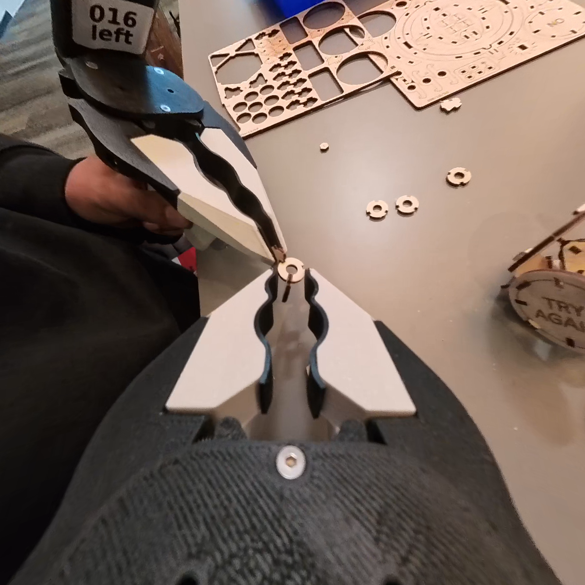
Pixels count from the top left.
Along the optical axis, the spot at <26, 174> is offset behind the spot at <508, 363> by 42 mm.
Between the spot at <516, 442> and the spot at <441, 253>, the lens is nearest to the spot at <516, 442>.
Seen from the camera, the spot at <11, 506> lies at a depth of 105 mm.
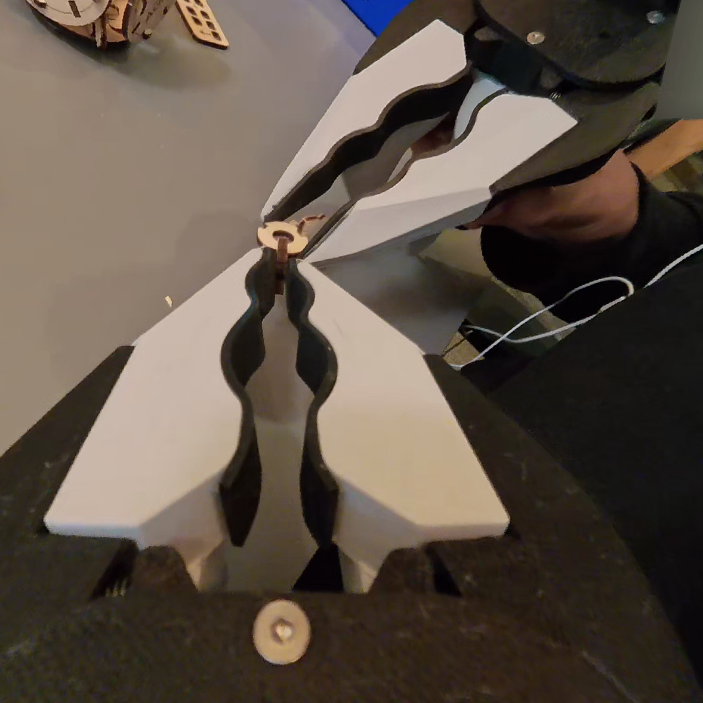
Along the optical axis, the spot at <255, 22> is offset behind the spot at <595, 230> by 67 mm.
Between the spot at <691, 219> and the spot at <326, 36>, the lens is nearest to the spot at <691, 219>.
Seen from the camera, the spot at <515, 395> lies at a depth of 215 mm.
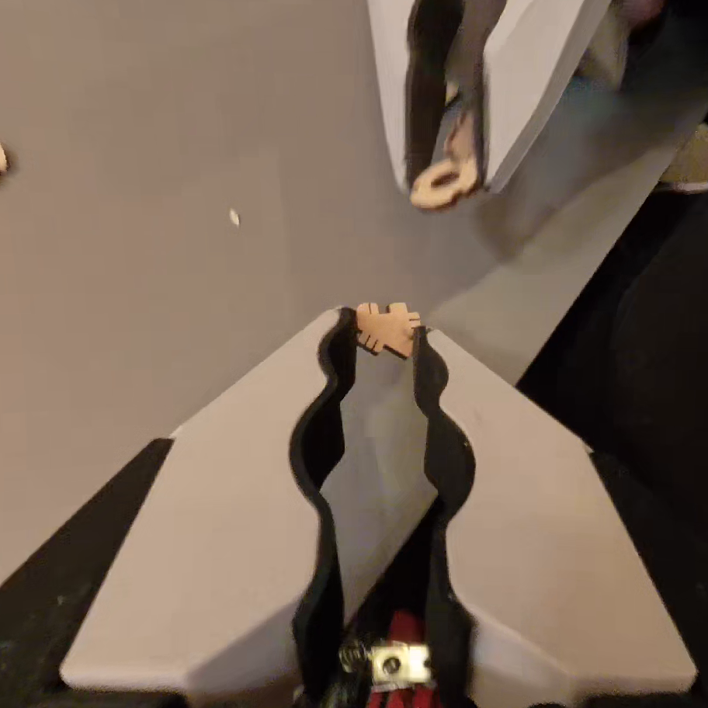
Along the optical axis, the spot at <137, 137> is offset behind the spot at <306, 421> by 108 mm.
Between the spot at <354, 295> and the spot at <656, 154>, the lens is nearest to the spot at <354, 295>.
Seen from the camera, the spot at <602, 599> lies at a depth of 69 mm.
